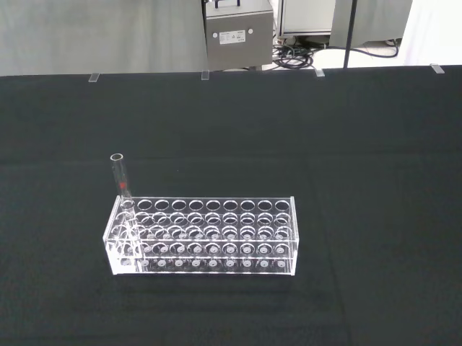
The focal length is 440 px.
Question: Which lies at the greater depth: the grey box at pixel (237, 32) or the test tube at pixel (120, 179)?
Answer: The grey box

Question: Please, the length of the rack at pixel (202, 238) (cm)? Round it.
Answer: 25 centimeters

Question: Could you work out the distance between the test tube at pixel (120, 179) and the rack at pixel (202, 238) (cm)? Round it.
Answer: 14 centimeters

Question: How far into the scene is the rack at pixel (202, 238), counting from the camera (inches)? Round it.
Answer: 25 inches

